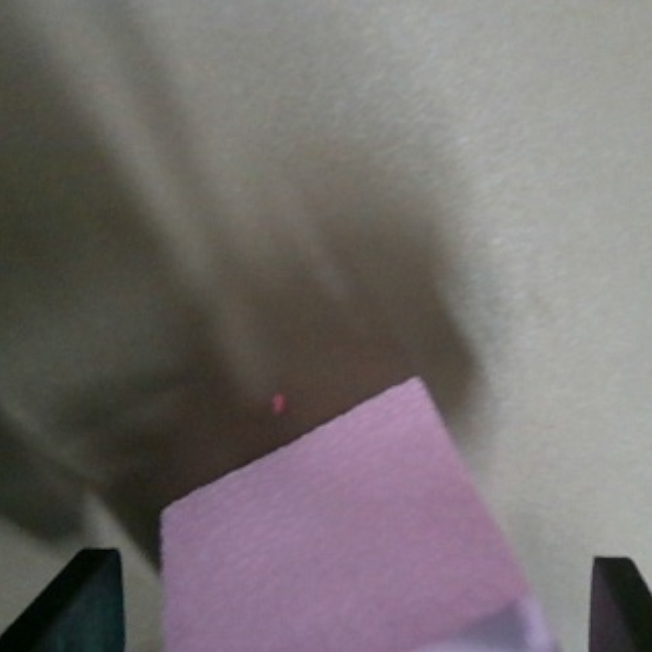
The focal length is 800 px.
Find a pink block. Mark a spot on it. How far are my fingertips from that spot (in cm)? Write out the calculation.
Where the fingertips would meet: pixel (358, 596), depth ≈ 16.4 cm
Pink block: pixel (349, 552), depth ≈ 12.7 cm
Forward = object depth - fingertip depth = 12.7 - 16.4 = -3.7 cm
Right of the fingertips ≈ 0.1 cm
Down from the fingertips ≈ -2.1 cm
Straight-line distance = √(forward² + right² + down²) = √((-3.7)² + 0.1² + (-2.1)²) = 4.3 cm
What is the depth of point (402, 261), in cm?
15.1
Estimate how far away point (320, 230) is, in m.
0.144
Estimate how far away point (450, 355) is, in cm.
16.3
